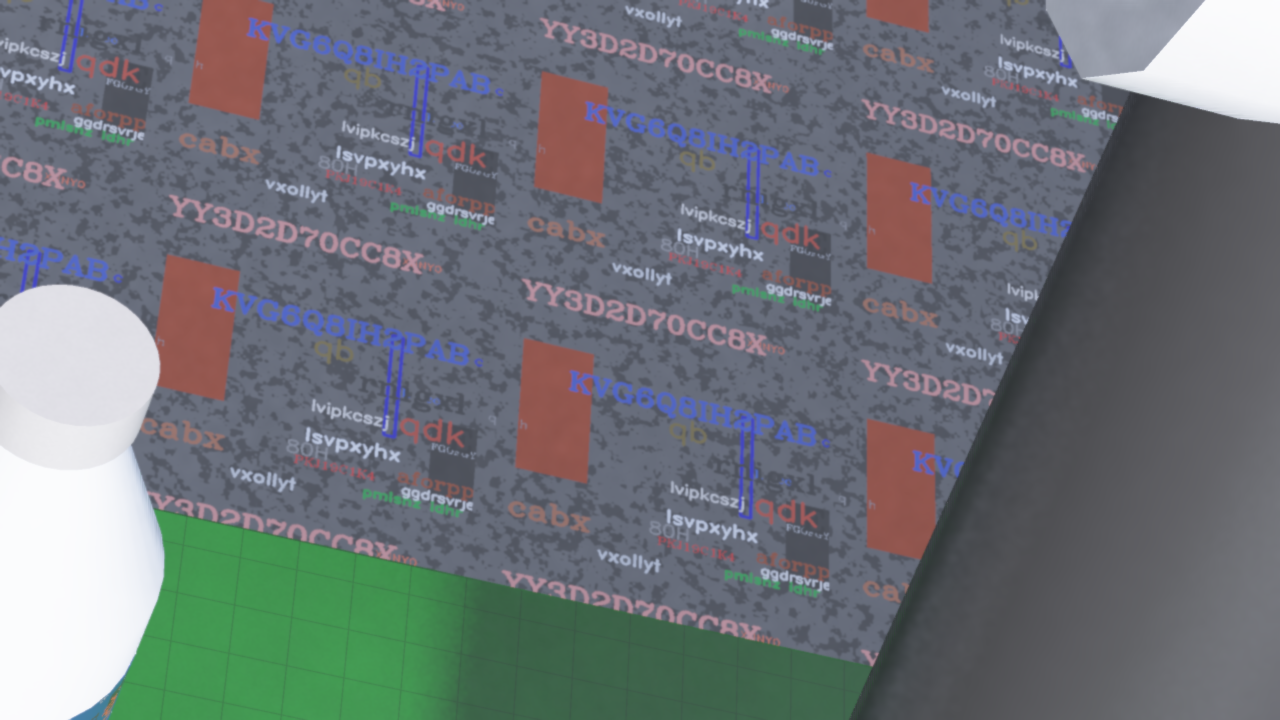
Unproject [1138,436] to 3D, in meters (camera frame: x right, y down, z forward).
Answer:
(0.070, 0.011, 0.580)

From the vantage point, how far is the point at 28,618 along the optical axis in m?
0.724

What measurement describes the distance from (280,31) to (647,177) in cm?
19.7

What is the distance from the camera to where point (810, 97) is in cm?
214.7

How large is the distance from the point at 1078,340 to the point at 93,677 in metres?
0.229

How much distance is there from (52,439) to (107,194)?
1272mm

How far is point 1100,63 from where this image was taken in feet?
1.792

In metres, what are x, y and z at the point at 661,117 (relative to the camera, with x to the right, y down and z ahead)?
(0.011, -0.123, 2.104)

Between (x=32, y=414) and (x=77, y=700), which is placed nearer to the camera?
(x=32, y=414)

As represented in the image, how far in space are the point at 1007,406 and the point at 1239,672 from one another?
0.175 feet

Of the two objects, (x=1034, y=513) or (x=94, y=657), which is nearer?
(x=1034, y=513)

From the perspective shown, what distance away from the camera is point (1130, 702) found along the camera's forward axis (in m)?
0.594

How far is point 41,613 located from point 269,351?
1210 mm

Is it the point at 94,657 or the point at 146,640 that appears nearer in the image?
the point at 94,657

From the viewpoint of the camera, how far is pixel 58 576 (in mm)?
721

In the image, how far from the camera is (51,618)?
2.379 ft

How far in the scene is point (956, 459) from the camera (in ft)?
6.650

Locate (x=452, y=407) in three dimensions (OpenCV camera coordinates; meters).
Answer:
(-0.088, 0.022, 1.946)

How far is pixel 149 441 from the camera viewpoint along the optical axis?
1.877 m

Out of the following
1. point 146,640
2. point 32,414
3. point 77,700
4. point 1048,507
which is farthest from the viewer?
point 146,640

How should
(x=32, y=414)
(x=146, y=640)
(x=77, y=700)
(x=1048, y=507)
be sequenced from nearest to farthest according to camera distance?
(x=1048, y=507) < (x=32, y=414) < (x=77, y=700) < (x=146, y=640)

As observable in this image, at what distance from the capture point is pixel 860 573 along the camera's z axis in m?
1.963

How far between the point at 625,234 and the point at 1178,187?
1.482 m
